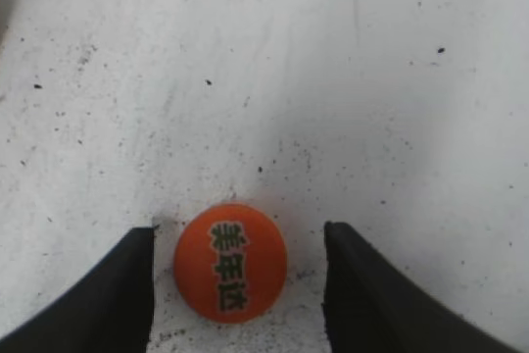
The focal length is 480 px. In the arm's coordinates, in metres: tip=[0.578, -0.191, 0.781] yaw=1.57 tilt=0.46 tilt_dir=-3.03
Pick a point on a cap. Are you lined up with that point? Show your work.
Cap: pixel (229, 262)
Going straight down, the gripper lands at: (239, 264)
Offset right in the picture ≈ -0.002 m
Offset up in the picture ≈ 0.001 m
Picture right, in the arm's axes = (cos(yaw), sin(yaw)) = (cos(1.57), sin(1.57)) = (0.001, 1.000)
Picture up, in the arm's axes = (-sin(yaw), cos(yaw)) = (-1.000, 0.001)
Move = offset right × picture right + offset up × picture up = -0.002 × (0.001, 1.000) + 0.001 × (-1.000, 0.001) = (-0.001, -0.002) m
Goal = tip + move = (0.578, -0.191) + (-0.001, -0.002) = (0.577, -0.193) m
Distance to move = √((-0.001)² + (-0.002)²) = 0.002 m
Lined up (within 0.02 m)? 0.002 < 0.02, so yes
